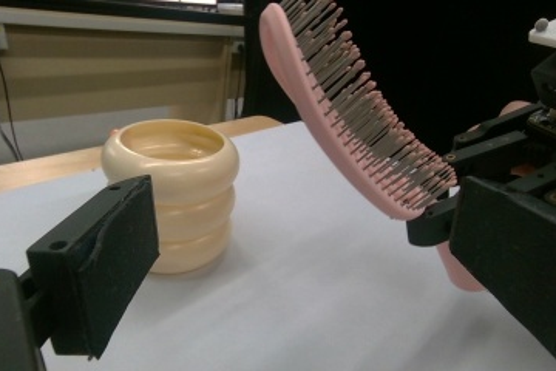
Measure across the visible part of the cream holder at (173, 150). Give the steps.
Real size: about 12.7 cm
Edges: (151, 121), (216, 256)
Size in the image = sqrt((216 - 151)^2 + (256 - 121)^2) = 150 px
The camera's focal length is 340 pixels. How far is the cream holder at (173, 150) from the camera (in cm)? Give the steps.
Depth = focal length * real size / size in the image = 340 * 12.7 / 150 = 28.8 cm
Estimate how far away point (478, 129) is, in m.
0.219
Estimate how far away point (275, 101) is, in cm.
150.7
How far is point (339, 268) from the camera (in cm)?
30.7
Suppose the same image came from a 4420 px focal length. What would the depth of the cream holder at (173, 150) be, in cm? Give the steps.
Depth = focal length * real size / size in the image = 4420 * 12.7 / 150 = 374.2 cm
